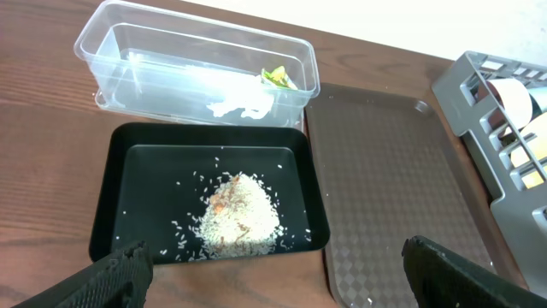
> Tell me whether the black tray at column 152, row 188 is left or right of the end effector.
left
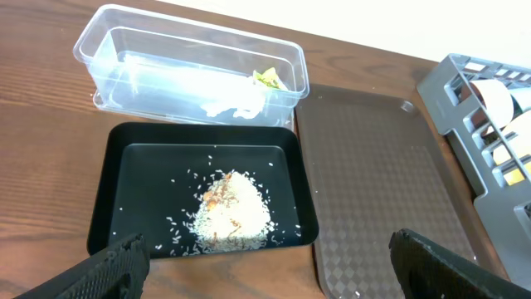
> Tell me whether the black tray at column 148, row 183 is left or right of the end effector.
left
